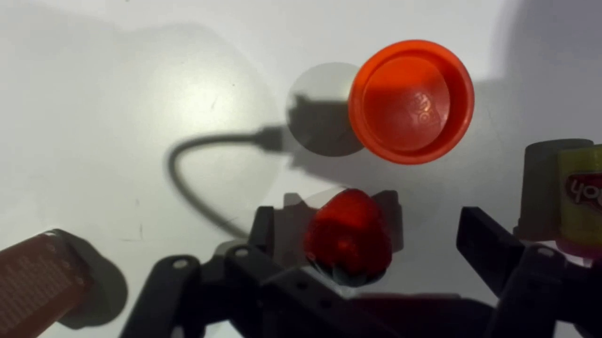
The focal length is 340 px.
Operator: How wide is the red strawberry toy, for grasping purposes in inches? Roughly is fine. Format: JSON
Robot: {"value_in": 2}
Operator: please estimate depth for the red strawberry toy
I need it in inches. Roughly is fine. Format: JSON
Robot: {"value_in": 7}
Operator: Give me the depth of the orange-lidded cup. I need it in inches. Roughly is fine. Format: JSON
Robot: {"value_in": 6}
